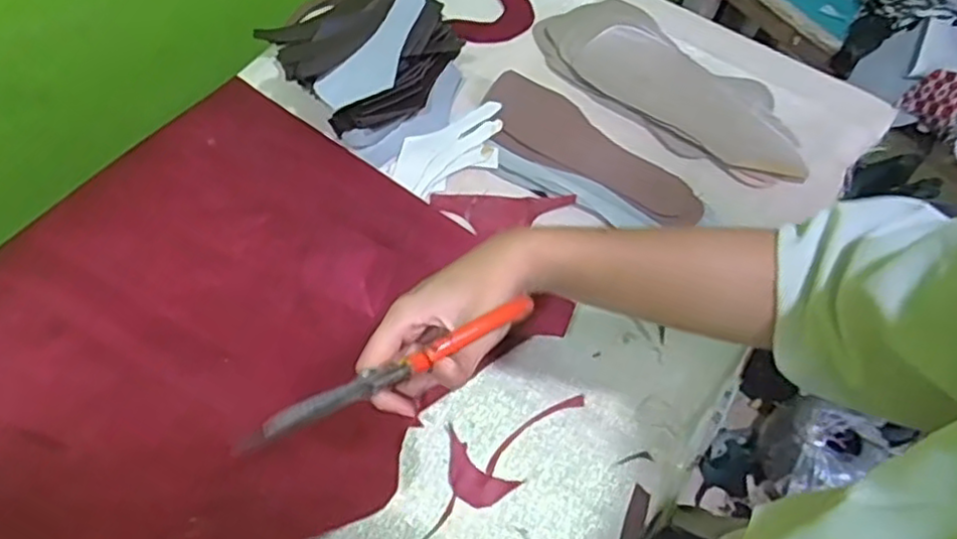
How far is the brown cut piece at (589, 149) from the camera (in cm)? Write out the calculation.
Edges: (485, 93), (704, 213)
Physical size ≈ 26.3 cm
Size in the image = √((704 − 485)² + (213 − 93)²) = 250 px
Focal length ≈ 700 px
Depth = focal length × physical size / size in the image = 700 × 26.3 / 250 = 73.6 cm
